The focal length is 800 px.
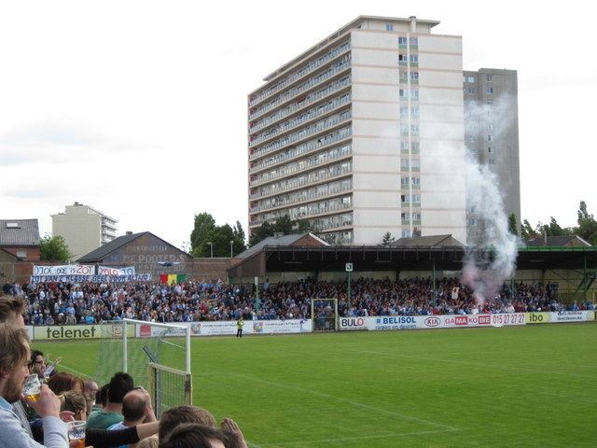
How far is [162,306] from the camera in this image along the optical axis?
53875 mm

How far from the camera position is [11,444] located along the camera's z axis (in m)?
3.79

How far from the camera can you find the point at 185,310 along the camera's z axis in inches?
2137

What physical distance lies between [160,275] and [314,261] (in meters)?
12.2

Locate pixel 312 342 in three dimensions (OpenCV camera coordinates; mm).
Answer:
(780, 6367, 42906)

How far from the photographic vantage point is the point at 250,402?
20.3 metres

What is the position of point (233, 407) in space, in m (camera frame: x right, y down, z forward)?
(-1.60, 4.52, 19.59)

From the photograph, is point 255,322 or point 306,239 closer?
point 255,322

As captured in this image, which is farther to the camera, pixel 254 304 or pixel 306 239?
pixel 306 239

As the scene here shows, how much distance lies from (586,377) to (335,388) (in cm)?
793

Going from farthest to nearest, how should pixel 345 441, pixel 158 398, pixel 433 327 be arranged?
pixel 433 327
pixel 345 441
pixel 158 398

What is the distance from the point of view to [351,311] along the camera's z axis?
5719 centimetres

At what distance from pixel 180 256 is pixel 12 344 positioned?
6390cm

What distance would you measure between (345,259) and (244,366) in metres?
33.2

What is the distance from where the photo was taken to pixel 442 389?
22.0 metres

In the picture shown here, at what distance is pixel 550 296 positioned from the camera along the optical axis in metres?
69.9

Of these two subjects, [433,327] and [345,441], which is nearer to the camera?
[345,441]

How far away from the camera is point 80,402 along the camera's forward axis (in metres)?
6.59

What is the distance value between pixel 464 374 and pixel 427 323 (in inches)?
1229

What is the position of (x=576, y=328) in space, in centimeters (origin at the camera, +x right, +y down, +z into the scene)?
(1832, 684, 5231)

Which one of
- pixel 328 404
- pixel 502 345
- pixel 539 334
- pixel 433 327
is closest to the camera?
pixel 328 404

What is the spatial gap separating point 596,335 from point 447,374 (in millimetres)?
21854

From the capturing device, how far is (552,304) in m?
64.9
